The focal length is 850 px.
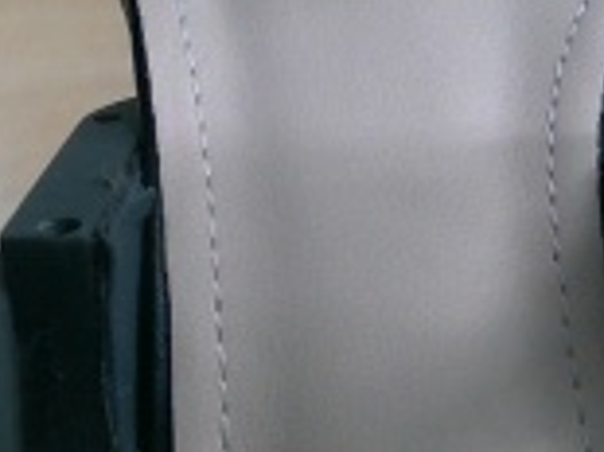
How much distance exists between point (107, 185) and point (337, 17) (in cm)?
3.0

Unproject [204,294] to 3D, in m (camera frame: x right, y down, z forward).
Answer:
(-0.010, 0.007, 0.086)

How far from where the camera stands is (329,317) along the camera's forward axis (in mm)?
87

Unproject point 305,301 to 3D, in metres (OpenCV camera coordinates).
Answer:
(0.000, 0.008, 0.087)

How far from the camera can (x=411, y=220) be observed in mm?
88

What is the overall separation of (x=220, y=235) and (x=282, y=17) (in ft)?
0.079

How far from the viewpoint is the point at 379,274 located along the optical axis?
0.087 m

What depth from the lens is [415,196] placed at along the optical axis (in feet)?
0.289

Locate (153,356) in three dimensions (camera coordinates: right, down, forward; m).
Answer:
(-0.015, 0.013, 0.085)

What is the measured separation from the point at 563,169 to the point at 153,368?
0.154ft

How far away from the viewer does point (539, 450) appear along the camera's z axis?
85 millimetres

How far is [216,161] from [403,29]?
0.025 metres

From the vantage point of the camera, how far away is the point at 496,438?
86mm

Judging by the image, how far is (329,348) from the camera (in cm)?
8.7

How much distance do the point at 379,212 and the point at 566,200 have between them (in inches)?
0.78

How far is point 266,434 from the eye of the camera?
0.281 feet

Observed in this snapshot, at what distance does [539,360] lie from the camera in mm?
87
